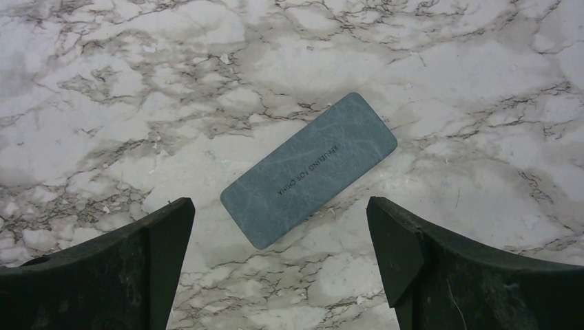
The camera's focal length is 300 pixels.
Query: Can u tell how long the blue-grey oblong textured case seen at (280, 192) is
Options: 15.9 cm | 10.1 cm | 25.1 cm
Result: 15.9 cm
Query: gripper aperture needed for the blue-grey oblong textured case seen at (280, 192)?
Options: 6.5 cm | 12.7 cm | 24.7 cm
Result: 6.5 cm
Query: Depth of the blue-grey oblong textured case seen at (280, 192) from the viewer?
Options: 44.9 cm | 26.8 cm
Result: 26.8 cm
